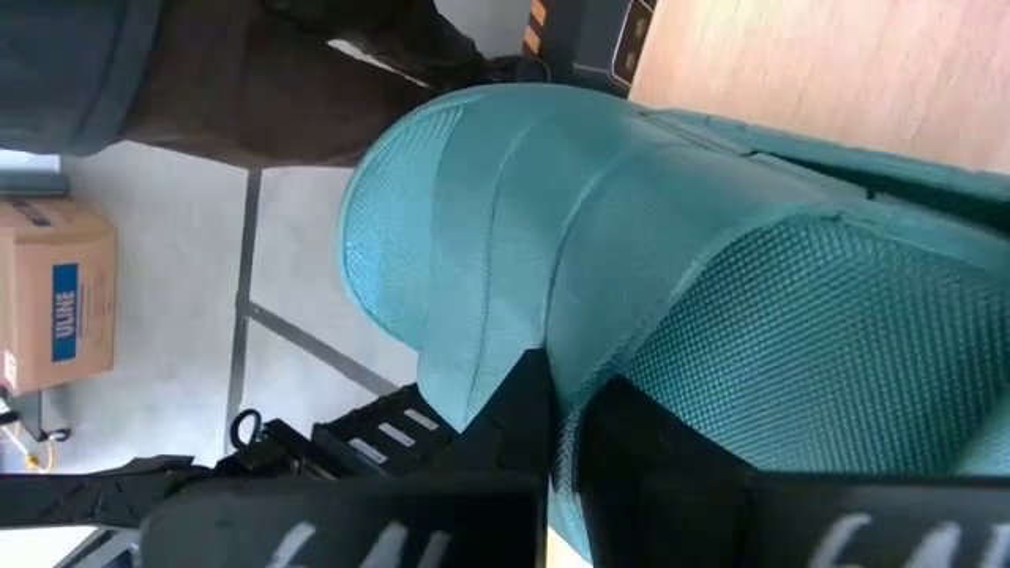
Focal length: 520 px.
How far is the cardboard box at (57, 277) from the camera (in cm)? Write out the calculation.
Physical size ≈ 79.2 cm
Endpoints: (57, 199), (57, 384)
Size in pixels = 384 − 199 = 185 px
Distance from the camera = focal length × physical size ÷ size in pixels = 520 × 79.2 ÷ 185 = 222.6 cm
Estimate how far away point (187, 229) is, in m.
1.871
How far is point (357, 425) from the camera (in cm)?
53.9
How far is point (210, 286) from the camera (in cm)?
185.1
